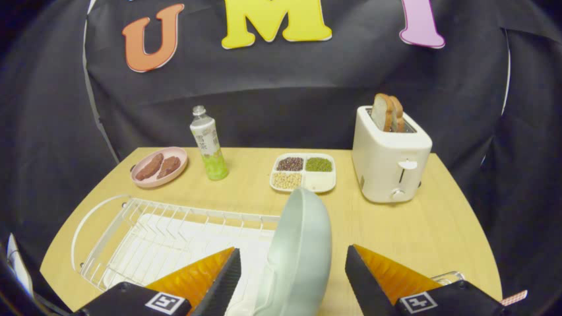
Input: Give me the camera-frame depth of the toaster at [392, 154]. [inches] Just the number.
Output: 13.8
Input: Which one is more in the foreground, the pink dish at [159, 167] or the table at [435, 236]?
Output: table
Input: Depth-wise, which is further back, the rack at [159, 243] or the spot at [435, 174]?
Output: spot at [435, 174]
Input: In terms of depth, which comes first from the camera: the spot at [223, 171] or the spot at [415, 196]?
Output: spot at [415, 196]
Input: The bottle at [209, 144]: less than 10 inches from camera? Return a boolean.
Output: false
